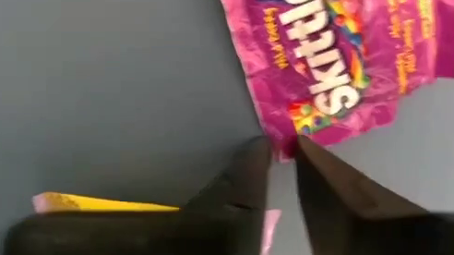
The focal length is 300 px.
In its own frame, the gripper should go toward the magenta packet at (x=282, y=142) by 0.2 centimetres to the left and 0.6 centimetres up.
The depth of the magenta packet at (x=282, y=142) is 9.9 centimetres.
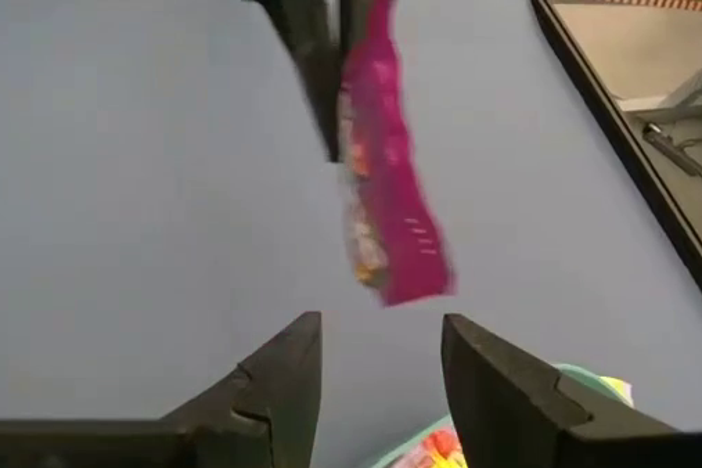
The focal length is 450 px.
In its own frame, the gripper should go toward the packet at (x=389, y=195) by 0.2 centimetres to the right and 2.5 centimetres up.
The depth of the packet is 13.0 centimetres.
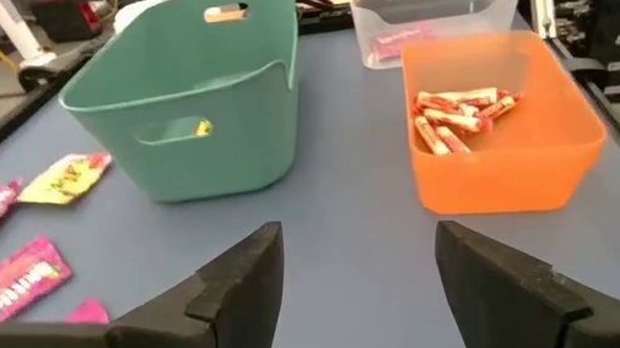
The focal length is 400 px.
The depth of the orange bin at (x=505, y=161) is 26.2 centimetres.
